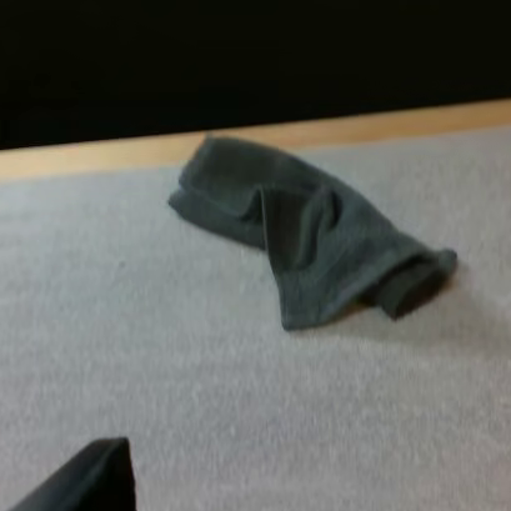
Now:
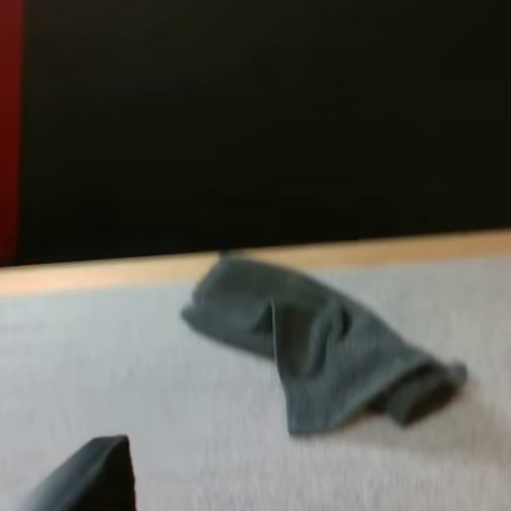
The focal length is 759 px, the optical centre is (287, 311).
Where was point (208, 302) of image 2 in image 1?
[195, 189]
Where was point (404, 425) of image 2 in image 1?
[395, 316]
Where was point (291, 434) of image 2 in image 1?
[285, 327]
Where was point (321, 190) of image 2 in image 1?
[307, 49]
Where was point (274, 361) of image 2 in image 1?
[265, 252]
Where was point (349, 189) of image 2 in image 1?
[336, 47]
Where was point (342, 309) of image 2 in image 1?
[333, 195]
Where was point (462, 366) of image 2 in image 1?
[453, 254]
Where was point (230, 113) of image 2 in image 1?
out of view
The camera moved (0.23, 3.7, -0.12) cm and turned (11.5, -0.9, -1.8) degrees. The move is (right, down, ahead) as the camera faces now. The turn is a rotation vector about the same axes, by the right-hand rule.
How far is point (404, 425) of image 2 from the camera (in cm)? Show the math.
In image 1: (395, 316)
Lens distortion: small
With the camera's turn undone = (395, 316) rotated by (-11.5, 0.9, 1.8) degrees = (407, 475)
Disparity in y = 475 − 425 = 50 px
Pixels from centre = 475 − 311 = 164 px
Depth = (focal length × move down − pixels from centre × move ahead) ÷ disparity = (759 × 3.7 − 164 × (-0.12)) ÷ 50 = (2808.3 − (-19.68)) ÷ 50 = 2827.98 ÷ 50 = 56.6 cm
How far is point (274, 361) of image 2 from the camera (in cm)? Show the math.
In image 1: (265, 252)
Lens distortion: small
With the camera's turn undone = (265, 252) rotated by (-11.5, 0.9, 1.8) degrees = (276, 404)
Disparity in y = 404 − 361 = 43 px
Pixels from centre = 404 − 311 = 93 px
Depth = (focal length × move down − pixels from centre × move ahead) ÷ disparity = (759 × 3.7 − 93 × (-0.12)) ÷ 43 = (2808.3 − (-11.16)) ÷ 43 = 2819.46 ÷ 43 = 65.6 cm
